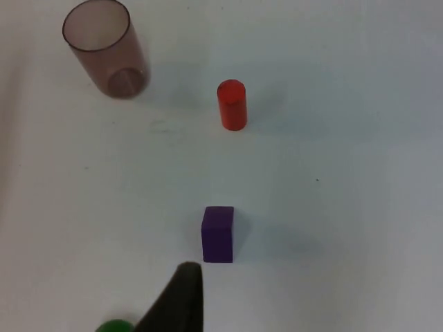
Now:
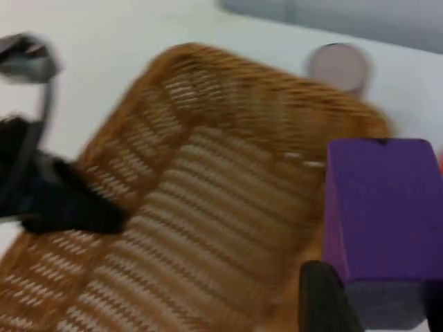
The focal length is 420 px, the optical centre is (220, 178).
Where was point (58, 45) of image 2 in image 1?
out of view
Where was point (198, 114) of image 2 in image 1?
out of view
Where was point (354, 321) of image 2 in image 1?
on the gripper
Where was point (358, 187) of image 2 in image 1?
moved
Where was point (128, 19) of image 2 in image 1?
out of view
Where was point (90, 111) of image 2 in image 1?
out of view
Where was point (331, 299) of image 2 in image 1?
on the gripper
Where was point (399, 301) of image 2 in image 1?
on the gripper
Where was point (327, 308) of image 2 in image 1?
on the gripper
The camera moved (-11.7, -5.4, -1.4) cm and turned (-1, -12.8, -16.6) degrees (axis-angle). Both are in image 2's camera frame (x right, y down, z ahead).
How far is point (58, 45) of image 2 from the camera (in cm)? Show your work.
Same point in image 1: out of view, so can't triangulate
Estimated depth ≈ 67.8 cm
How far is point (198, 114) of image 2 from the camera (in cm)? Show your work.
Same point in image 1: out of view, so can't triangulate
Estimated depth ≈ 54.1 cm
